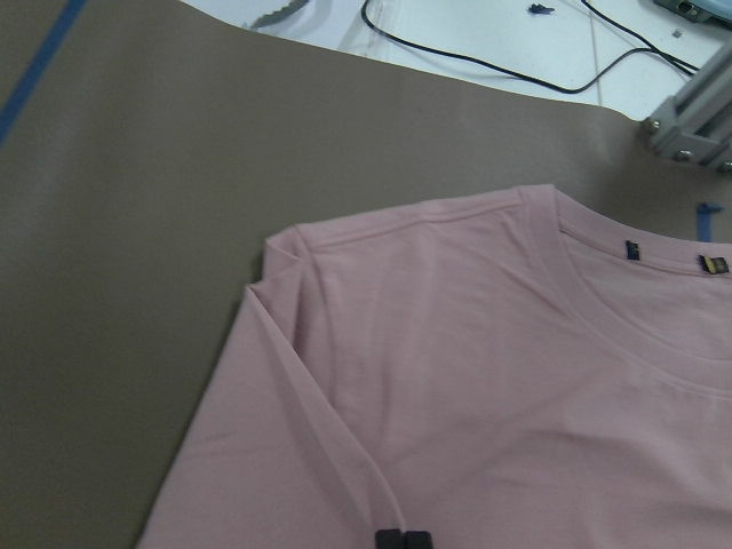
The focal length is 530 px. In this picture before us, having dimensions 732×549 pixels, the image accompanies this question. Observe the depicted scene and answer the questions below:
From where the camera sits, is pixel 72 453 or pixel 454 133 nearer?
pixel 72 453

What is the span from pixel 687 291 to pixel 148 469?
0.292 metres

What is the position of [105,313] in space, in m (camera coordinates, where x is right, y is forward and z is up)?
(-0.116, 0.237, -0.016)

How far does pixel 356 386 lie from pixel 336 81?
0.611 ft

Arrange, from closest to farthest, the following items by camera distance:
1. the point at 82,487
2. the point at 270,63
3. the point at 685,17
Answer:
the point at 82,487
the point at 270,63
the point at 685,17

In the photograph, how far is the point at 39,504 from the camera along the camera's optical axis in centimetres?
20.1

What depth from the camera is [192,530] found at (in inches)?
8.14

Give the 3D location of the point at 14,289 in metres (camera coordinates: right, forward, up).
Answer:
(-0.156, 0.234, -0.005)

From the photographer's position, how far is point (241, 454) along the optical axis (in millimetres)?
220

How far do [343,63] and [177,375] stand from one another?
212 mm

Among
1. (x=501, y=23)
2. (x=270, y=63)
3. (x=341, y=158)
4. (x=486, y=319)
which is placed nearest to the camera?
(x=486, y=319)

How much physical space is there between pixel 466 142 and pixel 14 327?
252 millimetres

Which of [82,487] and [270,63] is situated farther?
[270,63]

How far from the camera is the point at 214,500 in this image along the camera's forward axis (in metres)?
0.212

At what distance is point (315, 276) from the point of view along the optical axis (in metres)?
0.263

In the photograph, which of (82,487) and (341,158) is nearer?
(82,487)

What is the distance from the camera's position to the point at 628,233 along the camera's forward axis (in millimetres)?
311

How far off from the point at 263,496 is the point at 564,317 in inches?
6.80

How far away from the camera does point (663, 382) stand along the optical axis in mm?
273

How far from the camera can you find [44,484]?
204 millimetres

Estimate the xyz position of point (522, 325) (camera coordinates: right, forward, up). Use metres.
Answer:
(0.080, 0.273, -0.024)

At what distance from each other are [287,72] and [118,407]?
0.687 ft

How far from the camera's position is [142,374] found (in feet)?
0.752
